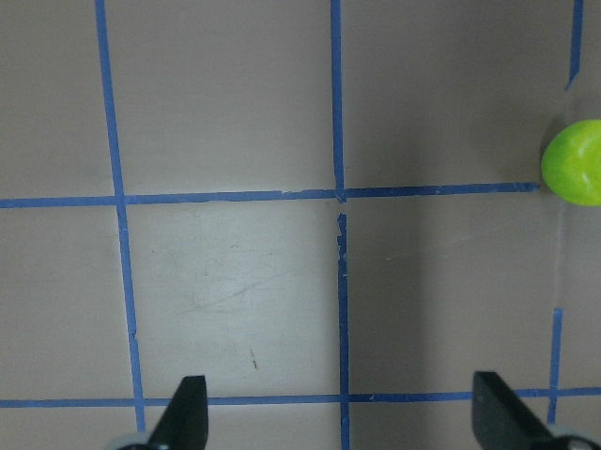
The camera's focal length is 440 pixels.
Q: What depth would a depth sensor at the camera report for the spot at (x=220, y=64)? Answer in a sentence.
A: The camera is 45 centimetres from the spot at (x=220, y=64).
Q: Distance from the spot at (x=158, y=277) to the spot at (x=220, y=64)? Answer in a sentence.
A: My estimate is 24 centimetres.
Q: The spot at (x=453, y=91): less than 35 centimetres from camera?
A: Nope.
Q: how far away is the spot at (x=431, y=47) from the camera in this shot
Tell me briefly.
A: 44 centimetres.
Q: Need depth of the spot at (x=306, y=238) from the camera. Tell me briefly.
A: Approximately 48 centimetres.
Q: In this picture, how far from the camera is the spot at (x=365, y=190)? Answer in a sentence.
A: It's 47 centimetres away.
Q: Tell me how far it is between the spot at (x=50, y=67) and the spot at (x=453, y=91). Tell me briefly.
A: approx 42 centimetres
Q: Please report the distance between the lens and the spot at (x=158, y=277). Answer in a sentence.
A: It's roughly 50 centimetres from the lens.
